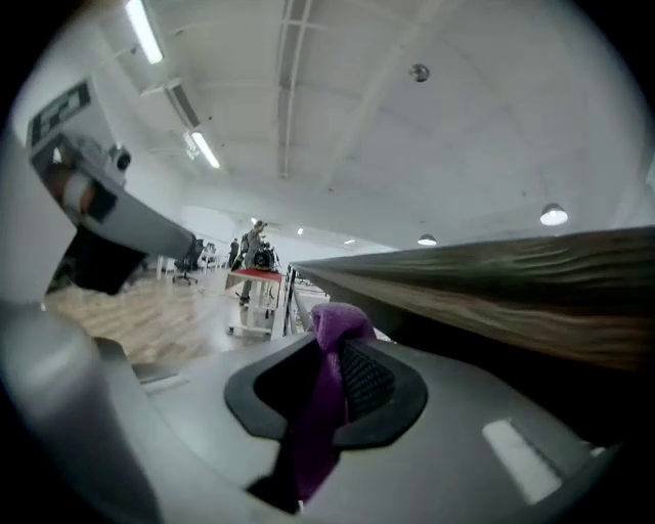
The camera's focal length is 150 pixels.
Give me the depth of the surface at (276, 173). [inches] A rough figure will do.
145
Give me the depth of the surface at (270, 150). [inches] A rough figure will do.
113
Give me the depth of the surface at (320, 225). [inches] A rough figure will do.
178
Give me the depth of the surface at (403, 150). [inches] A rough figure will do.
103
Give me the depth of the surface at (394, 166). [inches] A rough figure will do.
122
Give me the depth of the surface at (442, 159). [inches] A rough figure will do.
97
